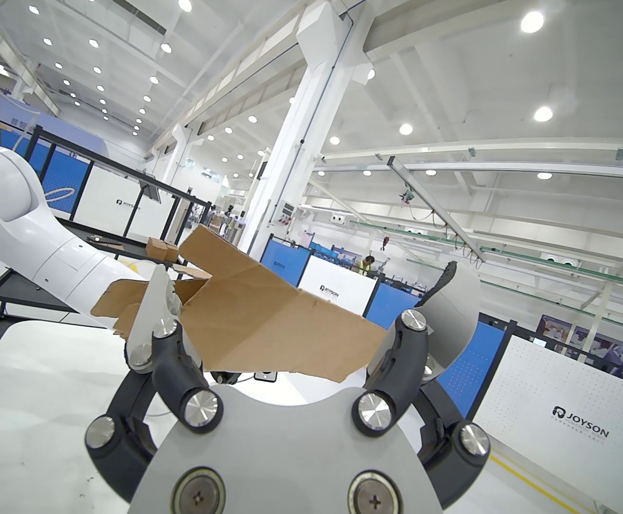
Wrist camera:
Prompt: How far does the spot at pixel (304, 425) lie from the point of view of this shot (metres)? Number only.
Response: 0.06

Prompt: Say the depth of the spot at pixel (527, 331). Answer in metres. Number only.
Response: 1.90

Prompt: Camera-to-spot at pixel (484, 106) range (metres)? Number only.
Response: 3.30

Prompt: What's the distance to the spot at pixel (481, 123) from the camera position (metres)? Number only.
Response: 3.56

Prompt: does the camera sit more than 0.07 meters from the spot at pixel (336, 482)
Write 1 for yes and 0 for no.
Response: 0

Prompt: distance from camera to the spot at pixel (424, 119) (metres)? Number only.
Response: 3.96

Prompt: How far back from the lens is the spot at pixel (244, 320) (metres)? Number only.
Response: 0.17

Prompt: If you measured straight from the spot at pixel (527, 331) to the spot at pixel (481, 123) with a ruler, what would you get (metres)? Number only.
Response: 3.34

